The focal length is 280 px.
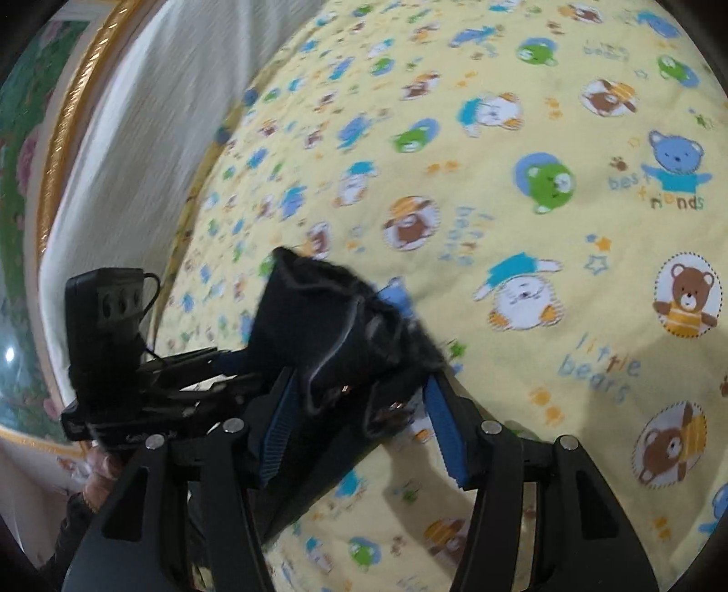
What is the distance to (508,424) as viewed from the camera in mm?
86

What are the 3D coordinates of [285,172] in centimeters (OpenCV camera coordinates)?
(-7.2, -12.2, 24.2)

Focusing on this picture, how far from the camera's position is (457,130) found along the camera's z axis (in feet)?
0.375

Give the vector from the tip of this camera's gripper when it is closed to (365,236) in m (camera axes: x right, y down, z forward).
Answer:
(0.001, -0.072, 0.024)

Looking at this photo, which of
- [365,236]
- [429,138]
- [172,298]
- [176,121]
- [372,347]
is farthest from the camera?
[172,298]

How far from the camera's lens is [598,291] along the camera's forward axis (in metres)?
0.067

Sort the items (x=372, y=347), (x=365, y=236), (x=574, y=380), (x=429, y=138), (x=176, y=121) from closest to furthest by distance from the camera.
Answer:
(x=574, y=380)
(x=372, y=347)
(x=429, y=138)
(x=365, y=236)
(x=176, y=121)

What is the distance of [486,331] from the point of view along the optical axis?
9.9 centimetres

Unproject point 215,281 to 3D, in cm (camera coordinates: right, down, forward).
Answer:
(-19.5, -2.6, 33.8)

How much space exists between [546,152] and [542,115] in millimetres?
22

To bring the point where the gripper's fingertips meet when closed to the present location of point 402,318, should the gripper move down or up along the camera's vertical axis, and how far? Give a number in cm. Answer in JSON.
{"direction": "up", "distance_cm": 2.8}

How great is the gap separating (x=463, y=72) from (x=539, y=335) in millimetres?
148

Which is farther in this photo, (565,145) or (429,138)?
(429,138)

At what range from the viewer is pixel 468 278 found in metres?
0.106

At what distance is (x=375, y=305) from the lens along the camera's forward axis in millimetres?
120

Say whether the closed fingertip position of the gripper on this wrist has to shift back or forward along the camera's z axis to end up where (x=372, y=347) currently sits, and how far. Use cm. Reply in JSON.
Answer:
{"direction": "back", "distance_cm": 2.5}

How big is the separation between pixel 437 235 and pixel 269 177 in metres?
0.226

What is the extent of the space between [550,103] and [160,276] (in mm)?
566

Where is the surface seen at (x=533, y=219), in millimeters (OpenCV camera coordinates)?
(64, -30, 87)

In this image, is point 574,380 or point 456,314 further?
point 456,314

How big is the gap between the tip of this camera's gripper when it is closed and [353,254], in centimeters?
7.0

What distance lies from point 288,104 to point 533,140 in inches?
12.58

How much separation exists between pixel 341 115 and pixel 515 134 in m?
0.155

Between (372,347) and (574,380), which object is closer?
(574,380)

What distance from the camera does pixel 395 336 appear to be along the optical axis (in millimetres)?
115

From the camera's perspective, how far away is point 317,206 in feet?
0.628

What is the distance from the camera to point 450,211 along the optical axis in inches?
4.51
